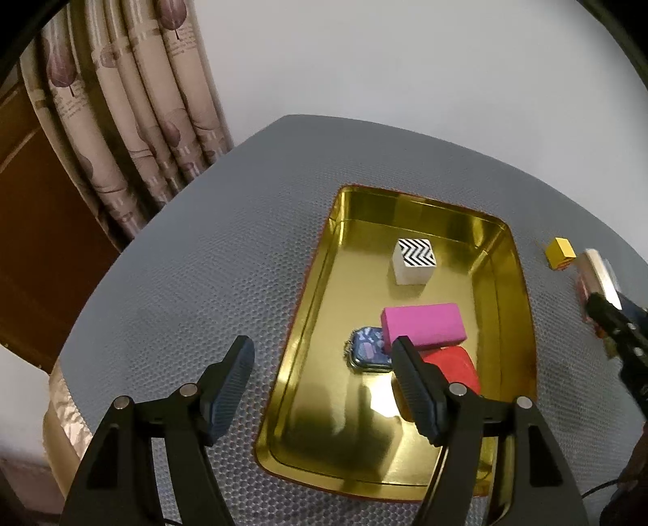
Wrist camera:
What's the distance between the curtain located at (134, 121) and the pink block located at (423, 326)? About 72.7 cm, straight-line.
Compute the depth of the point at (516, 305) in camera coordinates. It's 16.6 cm away.
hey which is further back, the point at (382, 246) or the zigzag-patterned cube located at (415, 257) It's the point at (382, 246).
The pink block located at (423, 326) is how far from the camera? Maybe 15.8 cm.
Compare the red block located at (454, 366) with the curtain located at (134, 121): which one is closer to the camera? Should be the red block.
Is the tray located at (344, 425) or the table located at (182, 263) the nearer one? The nearer one is the tray.
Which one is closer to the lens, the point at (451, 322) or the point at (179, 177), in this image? That's the point at (451, 322).
